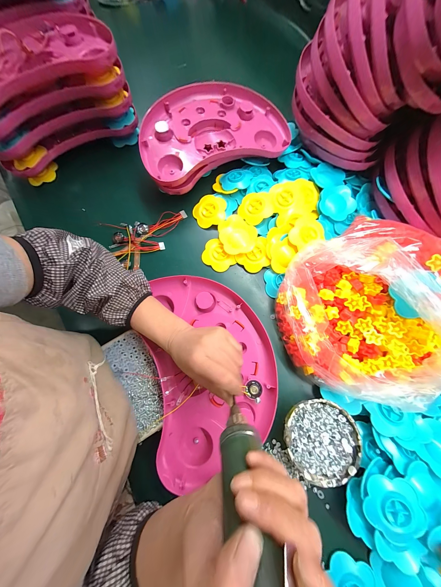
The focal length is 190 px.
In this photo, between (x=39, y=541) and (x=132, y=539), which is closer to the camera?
(x=39, y=541)

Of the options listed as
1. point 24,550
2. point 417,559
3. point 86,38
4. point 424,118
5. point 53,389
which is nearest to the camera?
point 24,550

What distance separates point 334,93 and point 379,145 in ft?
0.45

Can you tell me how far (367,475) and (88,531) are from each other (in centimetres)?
37.6

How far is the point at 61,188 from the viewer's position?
503 millimetres

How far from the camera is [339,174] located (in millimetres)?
456

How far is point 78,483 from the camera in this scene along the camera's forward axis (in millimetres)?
171

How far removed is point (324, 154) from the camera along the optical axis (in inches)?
17.98

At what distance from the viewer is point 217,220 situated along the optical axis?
1.446ft

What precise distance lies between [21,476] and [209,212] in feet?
1.52

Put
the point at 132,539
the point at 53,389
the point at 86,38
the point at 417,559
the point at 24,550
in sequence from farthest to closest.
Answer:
the point at 86,38 → the point at 417,559 → the point at 132,539 → the point at 53,389 → the point at 24,550

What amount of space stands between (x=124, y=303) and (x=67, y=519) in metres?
0.22

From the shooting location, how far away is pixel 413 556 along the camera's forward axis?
0.27 m

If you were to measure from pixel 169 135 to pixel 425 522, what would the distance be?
2.664 ft

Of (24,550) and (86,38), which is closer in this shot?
(24,550)

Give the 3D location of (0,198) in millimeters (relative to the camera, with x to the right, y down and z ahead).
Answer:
(-718, -310, 631)

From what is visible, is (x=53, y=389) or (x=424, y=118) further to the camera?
(x=424, y=118)

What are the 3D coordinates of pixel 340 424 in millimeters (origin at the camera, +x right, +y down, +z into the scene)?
(197, 216, 317)

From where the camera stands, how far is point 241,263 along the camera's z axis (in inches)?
16.61

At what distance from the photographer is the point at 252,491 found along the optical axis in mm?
135

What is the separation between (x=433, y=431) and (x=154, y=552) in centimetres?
43.6

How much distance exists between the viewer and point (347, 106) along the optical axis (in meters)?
0.37

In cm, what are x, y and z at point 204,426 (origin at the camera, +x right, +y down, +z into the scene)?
(-2.6, 21.8, 31.6)
